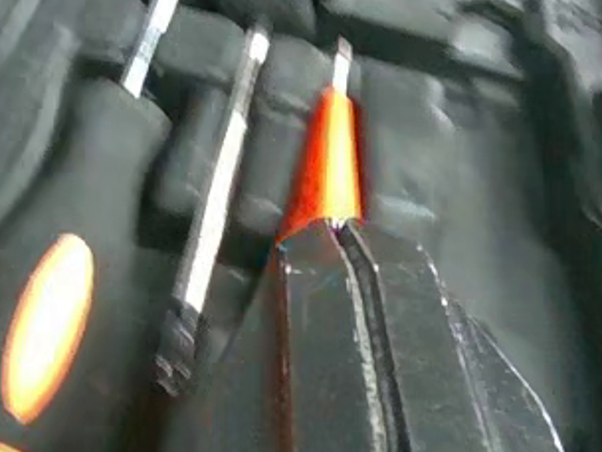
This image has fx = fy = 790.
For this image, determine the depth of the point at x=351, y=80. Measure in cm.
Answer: ~16.8 centimetres
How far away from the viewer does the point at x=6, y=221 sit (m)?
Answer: ~0.124 metres
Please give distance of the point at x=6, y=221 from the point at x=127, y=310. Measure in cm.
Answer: ~2.4 centimetres
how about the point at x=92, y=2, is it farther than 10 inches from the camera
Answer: No
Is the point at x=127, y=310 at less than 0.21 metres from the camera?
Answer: Yes
